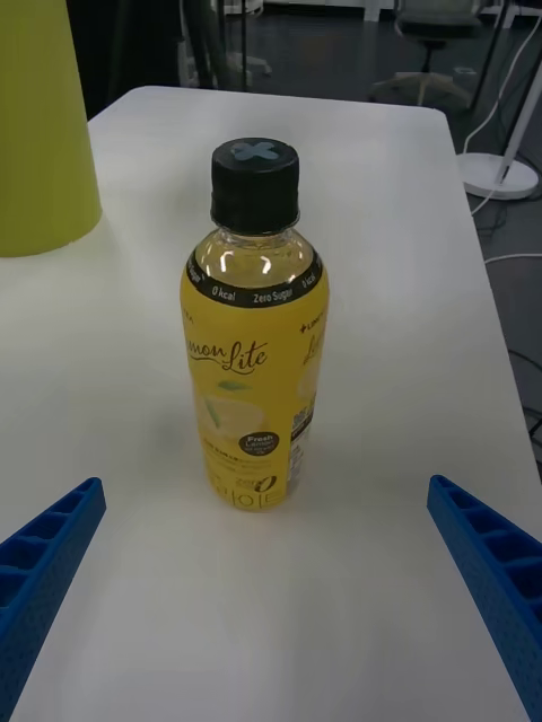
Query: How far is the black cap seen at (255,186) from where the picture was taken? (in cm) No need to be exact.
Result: 14 centimetres
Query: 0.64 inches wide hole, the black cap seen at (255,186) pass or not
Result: no
